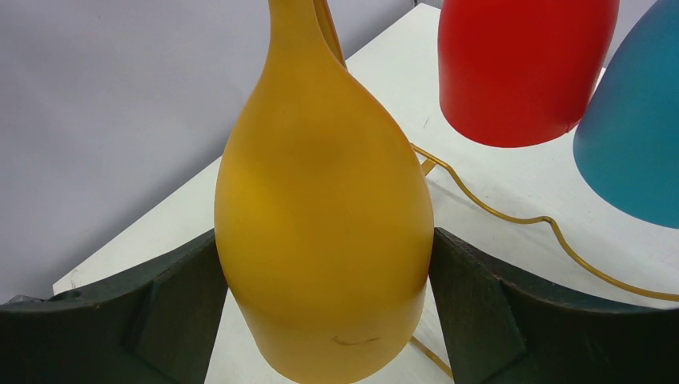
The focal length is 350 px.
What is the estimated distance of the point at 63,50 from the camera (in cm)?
34.7

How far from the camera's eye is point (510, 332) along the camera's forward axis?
0.080 meters

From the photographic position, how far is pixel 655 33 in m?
0.123

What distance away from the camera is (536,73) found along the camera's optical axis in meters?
0.157

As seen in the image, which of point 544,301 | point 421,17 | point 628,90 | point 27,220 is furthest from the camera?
point 421,17

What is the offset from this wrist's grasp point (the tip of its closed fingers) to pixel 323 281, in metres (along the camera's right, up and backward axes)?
(-0.001, -0.005, 0.059)

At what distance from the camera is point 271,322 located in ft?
0.328

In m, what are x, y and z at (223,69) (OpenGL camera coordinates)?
(-0.151, 0.164, -0.462)

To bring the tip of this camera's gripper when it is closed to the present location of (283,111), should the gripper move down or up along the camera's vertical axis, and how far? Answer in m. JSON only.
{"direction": "up", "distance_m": 0.037}

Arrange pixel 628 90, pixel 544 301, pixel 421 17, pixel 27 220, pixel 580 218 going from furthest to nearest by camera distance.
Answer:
pixel 421 17 > pixel 27 220 > pixel 580 218 > pixel 628 90 > pixel 544 301

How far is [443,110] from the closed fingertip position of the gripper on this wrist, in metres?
0.116

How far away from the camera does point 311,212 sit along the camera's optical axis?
0.280 ft

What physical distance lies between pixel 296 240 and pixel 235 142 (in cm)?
3.1

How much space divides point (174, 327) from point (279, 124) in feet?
0.205

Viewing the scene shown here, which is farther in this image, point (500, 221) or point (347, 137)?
point (500, 221)

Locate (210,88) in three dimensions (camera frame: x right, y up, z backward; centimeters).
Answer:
(-17.1, 13.9, -46.6)

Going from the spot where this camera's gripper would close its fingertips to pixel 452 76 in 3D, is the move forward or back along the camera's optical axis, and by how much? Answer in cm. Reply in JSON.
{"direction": "forward", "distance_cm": 3.7}

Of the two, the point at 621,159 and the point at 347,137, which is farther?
the point at 621,159

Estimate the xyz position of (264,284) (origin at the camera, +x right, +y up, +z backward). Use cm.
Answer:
(-1.9, -2.5, -9.3)

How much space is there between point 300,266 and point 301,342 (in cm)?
2.8

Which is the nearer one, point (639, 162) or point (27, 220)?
point (639, 162)

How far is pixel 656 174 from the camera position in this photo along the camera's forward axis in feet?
0.453

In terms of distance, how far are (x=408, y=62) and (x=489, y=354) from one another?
48.2 centimetres

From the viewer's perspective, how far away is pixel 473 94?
0.180 m

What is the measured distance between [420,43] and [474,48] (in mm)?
394

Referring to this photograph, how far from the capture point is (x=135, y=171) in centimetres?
46.8

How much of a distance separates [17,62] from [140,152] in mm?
153
